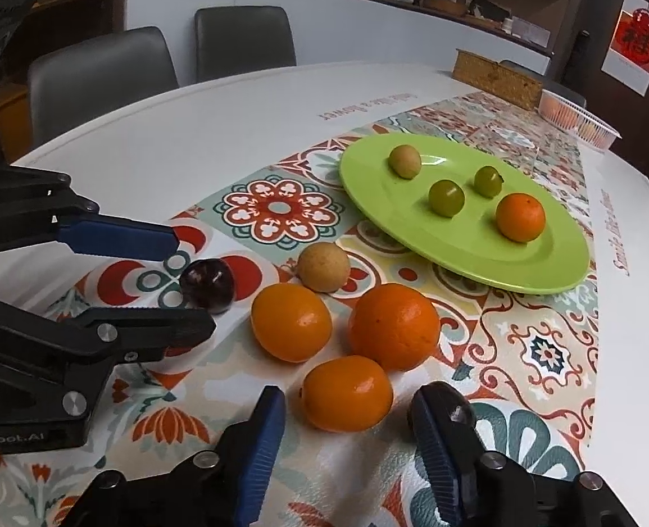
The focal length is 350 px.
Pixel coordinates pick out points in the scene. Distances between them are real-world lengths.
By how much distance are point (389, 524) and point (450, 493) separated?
5.6 cm

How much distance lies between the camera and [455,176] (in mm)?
305

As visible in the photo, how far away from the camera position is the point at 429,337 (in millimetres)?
133

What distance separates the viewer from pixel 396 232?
0.197 meters

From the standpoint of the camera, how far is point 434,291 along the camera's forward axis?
0.638 feet

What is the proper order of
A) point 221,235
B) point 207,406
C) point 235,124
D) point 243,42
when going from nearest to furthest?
point 207,406 < point 221,235 < point 235,124 < point 243,42

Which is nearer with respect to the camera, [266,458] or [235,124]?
[266,458]

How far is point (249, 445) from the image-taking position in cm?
8.1

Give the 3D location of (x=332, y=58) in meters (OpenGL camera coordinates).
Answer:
(0.019, 0.947, -1.396)

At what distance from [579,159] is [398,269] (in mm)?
599

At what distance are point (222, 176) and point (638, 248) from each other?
0.483 metres

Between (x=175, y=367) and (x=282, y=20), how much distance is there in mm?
1221

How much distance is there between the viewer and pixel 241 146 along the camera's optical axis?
1.015 feet

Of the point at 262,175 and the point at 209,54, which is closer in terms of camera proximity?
the point at 262,175

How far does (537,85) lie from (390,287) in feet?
3.120

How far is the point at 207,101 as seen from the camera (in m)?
0.416

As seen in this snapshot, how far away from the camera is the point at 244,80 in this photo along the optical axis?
20.37 inches

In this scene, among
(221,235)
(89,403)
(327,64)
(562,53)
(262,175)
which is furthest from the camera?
(562,53)

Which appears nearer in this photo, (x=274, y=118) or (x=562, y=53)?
(x=274, y=118)

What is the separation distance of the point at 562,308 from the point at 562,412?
0.087 meters

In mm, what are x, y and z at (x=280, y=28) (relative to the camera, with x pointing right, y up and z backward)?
(-163, 810, -983)

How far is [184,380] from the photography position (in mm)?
137

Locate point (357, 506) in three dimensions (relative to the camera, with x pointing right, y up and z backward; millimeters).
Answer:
(11, -90, -106)
